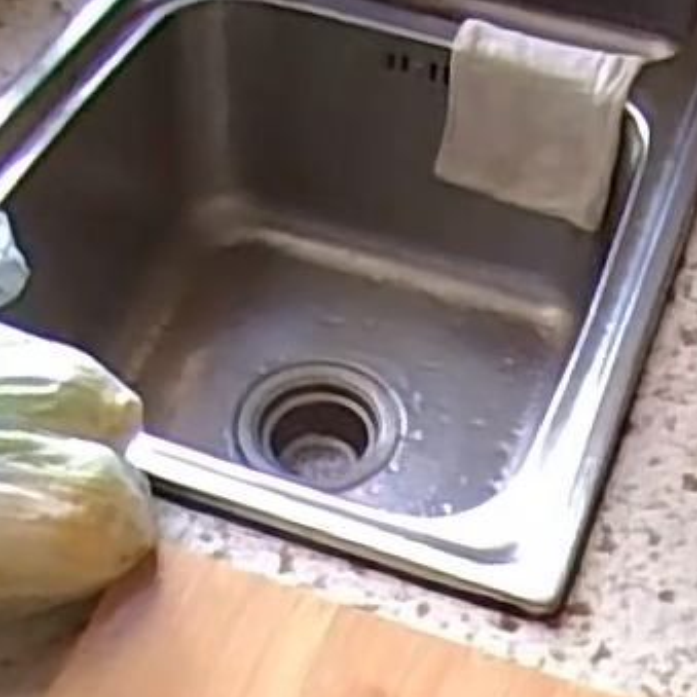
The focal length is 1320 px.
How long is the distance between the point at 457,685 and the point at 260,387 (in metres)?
0.41

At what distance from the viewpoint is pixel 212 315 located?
39.25 inches

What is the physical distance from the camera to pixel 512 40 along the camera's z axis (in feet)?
2.75

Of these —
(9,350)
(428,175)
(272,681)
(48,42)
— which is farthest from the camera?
(428,175)

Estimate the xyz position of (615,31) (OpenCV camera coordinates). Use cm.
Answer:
(23.5, -27.9, 114.1)

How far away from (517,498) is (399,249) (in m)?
0.39

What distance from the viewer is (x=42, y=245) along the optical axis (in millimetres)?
963

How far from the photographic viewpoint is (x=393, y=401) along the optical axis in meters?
0.91

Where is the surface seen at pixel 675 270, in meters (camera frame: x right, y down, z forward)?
(0.177, -0.042, 0.703)

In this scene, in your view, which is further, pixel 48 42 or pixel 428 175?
pixel 428 175

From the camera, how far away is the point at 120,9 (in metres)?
0.86

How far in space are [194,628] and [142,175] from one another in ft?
1.62

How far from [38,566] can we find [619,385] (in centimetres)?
29.1

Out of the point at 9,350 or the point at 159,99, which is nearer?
the point at 9,350

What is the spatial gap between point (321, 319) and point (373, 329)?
0.04 m

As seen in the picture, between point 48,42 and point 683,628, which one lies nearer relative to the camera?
point 683,628

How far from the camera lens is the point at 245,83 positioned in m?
0.91

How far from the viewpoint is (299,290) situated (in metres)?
0.99

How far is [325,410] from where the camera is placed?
93.8 cm

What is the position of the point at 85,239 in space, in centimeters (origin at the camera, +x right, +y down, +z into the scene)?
(-19.1, -8.0, 97.0)

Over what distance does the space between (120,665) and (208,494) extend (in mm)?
103

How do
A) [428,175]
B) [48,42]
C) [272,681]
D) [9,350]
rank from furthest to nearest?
[428,175] > [48,42] > [9,350] > [272,681]

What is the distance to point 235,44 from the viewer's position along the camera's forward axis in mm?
888
